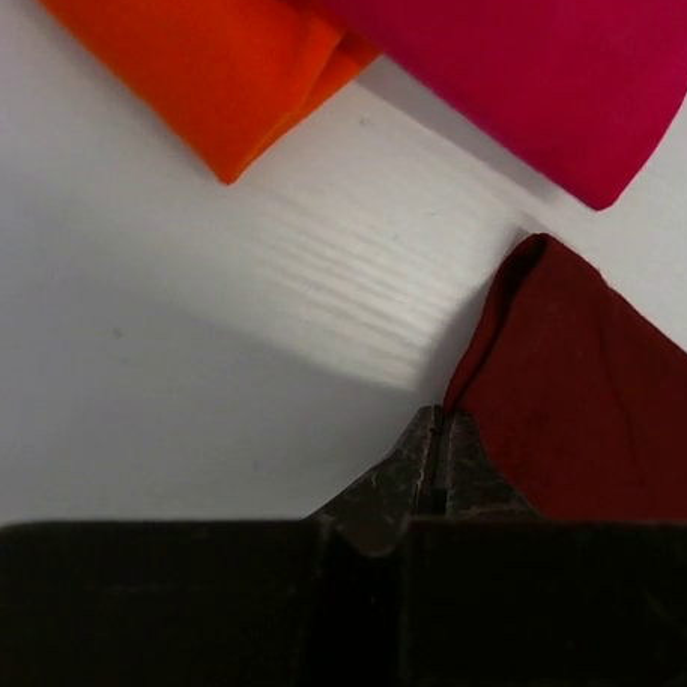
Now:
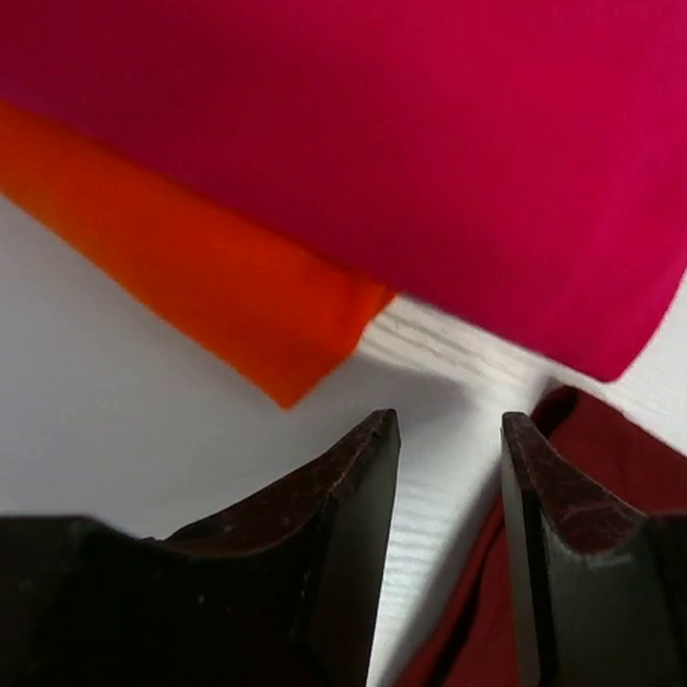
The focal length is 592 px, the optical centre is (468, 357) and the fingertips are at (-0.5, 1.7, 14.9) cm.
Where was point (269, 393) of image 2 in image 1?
[206, 159]
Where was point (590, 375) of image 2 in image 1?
[575, 196]
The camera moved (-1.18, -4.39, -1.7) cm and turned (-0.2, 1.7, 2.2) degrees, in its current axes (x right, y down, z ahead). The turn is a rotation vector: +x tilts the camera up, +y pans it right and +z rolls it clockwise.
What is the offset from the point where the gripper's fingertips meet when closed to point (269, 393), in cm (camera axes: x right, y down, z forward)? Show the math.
In image 1: (206, 159)
Lens distortion: small
With the camera's turn undone = (206, 159) rotated by (0.2, -1.7, -2.2) degrees = (177, 165)
Disparity in y = 165 − 393 = -228 px
Pixels from centre = 165 − 357 = -192 px
Depth = (focal length × move down − pixels from centre × move ahead) / disparity = (592 × (-4.39) − (-192) × (-1.7)) / (-228) = (-2598.88 − 326.4) / (-228) = -2925.28 / (-228) = 12.8 cm
Right of the camera = (x − centre x) × depth / focal length = (269 − 468) × 12.8 / 592 = -4.3 cm
Down from the camera = (y − centre y) × depth / focal length = (393 − 357) × 12.8 / 592 = 0.8 cm
Offset = (right, down, depth) − fingertips = (-4.3, 0.8, 12.8) − (-0.5, 1.7, 14.9) = (-3.8, -0.9, -2.1) cm
Would closing now pinch that exact spot? no
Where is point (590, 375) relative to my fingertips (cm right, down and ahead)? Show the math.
In image 1: (575, 196)
Lens distortion: small
With the camera's turn undone = (575, 196) rotated by (0.2, -1.7, -2.2) degrees = (551, 191)
Disparity in y = 191 − 375 = -184 px
Pixels from centre = 191 − 357 = -166 px
Depth = (focal length × move down − pixels from centre × move ahead) / disparity = (592 × (-4.39) − (-166) × (-1.7)) / (-184) = (-2598.88 − 282.2) / (-184) = -2881.08 / (-184) = 15.7 cm
Right of the camera = (x − centre x) × depth / focal length = (590 − 468) × 15.7 / 592 = 3.2 cm
Down from the camera = (y − centre y) × depth / focal length = (375 − 357) × 15.7 / 592 = 0.5 cm
Offset = (right, down, depth) − fingertips = (3.2, 0.5, 15.7) − (-0.5, 1.7, 14.9) = (3.7, -1.2, 0.8) cm
Would closing now pinch that exact spot? maybe
